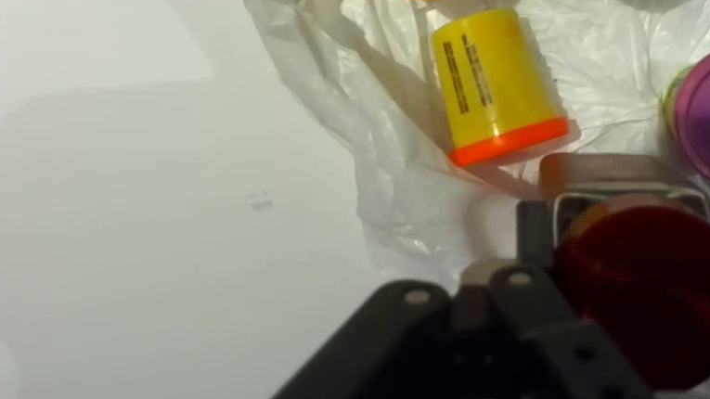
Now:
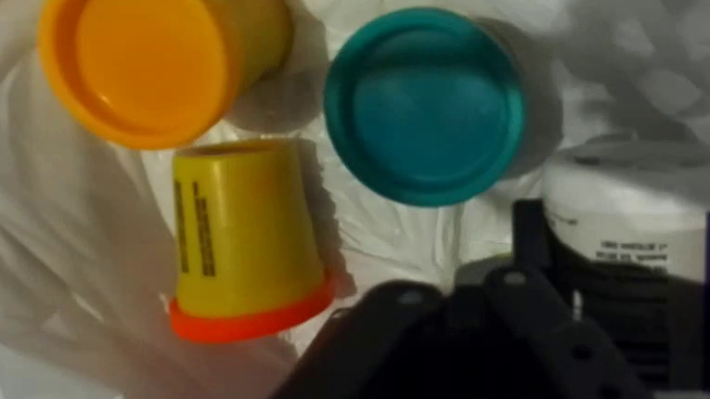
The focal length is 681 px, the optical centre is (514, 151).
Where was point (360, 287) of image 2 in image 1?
[576, 131]
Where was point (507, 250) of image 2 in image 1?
[692, 67]
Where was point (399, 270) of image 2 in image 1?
[606, 109]
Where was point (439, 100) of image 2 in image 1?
out of view
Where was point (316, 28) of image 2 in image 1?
out of view
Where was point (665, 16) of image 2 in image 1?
out of view
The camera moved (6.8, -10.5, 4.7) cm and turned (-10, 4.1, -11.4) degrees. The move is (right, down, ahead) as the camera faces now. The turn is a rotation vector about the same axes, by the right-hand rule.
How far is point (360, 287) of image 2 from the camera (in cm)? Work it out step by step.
Same point in image 1: (576, 131)
Lens distortion: small
Corrected for the turn = (576, 131) rotated by (10, -4.1, 11.4) degrees = (543, 19)
Disparity in y = 19 - 287 = -268 px
Pixels from centre = 19 - 151 = -132 px
Depth = (focal length * move down - pixels from centre * move ahead) / disparity = (681 * (-10.5) - (-132) * 4.7) / (-268) = (-7150.5 - (-620.4)) / (-268) = -6530.1 / (-268) = 24.4 cm
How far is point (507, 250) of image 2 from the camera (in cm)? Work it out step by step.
Same point in image 1: (692, 67)
Lens distortion: small
Corrected for the turn = (692, 67) rotated by (10, -4.1, 11.4) degrees = (671, -21)
Disparity in y = -21 - 250 = -271 px
Pixels from centre = -21 - 151 = -172 px
Depth = (focal length * move down - pixels from centre * move ahead) / disparity = (681 * (-10.5) - (-172) * 4.7) / (-271) = (-7150.5 - (-808.4)) / (-271) = -6342.1 / (-271) = 23.4 cm
